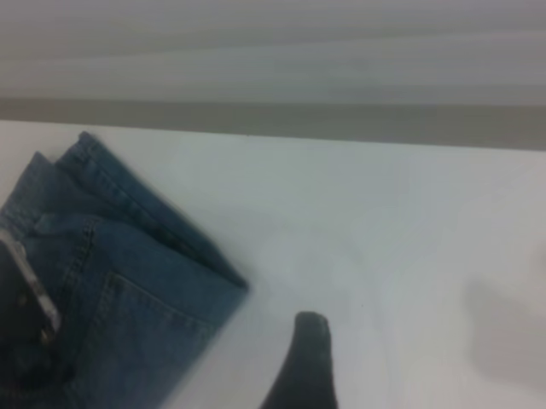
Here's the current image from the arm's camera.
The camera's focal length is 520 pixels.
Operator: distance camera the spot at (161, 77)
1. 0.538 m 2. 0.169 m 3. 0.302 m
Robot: 1
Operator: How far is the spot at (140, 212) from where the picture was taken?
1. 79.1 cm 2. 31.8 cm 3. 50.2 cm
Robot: 3
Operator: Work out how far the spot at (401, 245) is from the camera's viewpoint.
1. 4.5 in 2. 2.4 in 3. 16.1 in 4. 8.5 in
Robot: 3
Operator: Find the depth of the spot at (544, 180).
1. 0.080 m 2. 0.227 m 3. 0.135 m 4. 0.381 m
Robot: 4
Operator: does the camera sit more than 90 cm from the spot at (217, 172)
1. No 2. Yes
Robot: 1
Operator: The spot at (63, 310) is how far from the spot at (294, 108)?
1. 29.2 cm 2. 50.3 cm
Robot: 1
